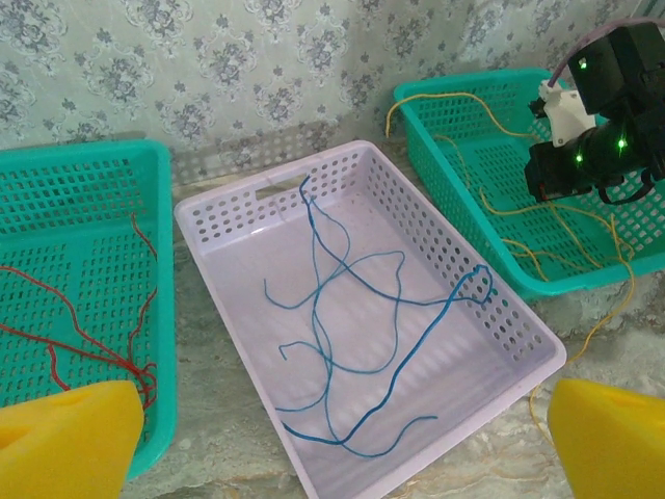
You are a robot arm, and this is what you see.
Prompt: depth from camera for the point at [601, 333]
Report lengths in millimeters.
Response: About 466 millimeters.

Prompt: How far from the point at [306, 262] is the point at [195, 475] in millimeters?
Response: About 247 millimeters.

Prompt: how far apart the point at [116, 142] and the point at [368, 397]
Report lengths in millimeters.
Response: About 389 millimeters.

Prompt: Could you figure out which of the point at [615, 232] and the point at [116, 142] is farther away?
Response: The point at [615, 232].

Prompt: Is the point at [195, 475] at less than 470 millimeters from the camera? (Y/N)
Response: Y.

Prompt: How far does the point at [615, 232] sit from the point at [601, 333] in millimeters?
Response: About 146 millimeters.

